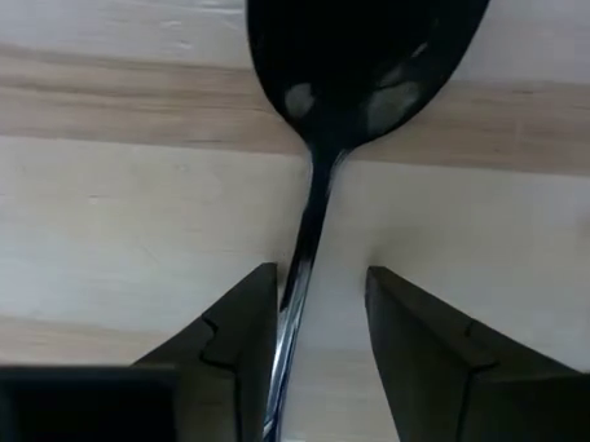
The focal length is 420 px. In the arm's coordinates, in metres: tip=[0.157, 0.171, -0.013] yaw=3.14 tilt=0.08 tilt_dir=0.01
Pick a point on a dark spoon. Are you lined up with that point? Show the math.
Dark spoon: at (356, 54)
Going straight down, the gripper lands at: (325, 274)
Offset right in the picture: about 0.005 m
Offset up in the picture: about 0.055 m
Picture right, in the arm's axes = (cos(yaw), sin(yaw)) = (cos(3.14), sin(3.14)) = (-1.000, 0.002)
Picture up, in the arm's axes = (-sin(yaw), cos(yaw)) = (-0.002, -1.000)
Move = offset right * picture right + offset up * picture up = 0.005 * (-1.000, 0.002) + 0.055 * (-0.002, -1.000) = (-0.005, -0.055) m
New position = tip + move = (0.157, 0.171) + (-0.005, -0.055) = (0.152, 0.116) m
Distance to move = sqrt((-0.005)^2 + (-0.055)^2) = 0.055 m
Lined up (within 0.02 m)? 0.055 >= 0.02, so no
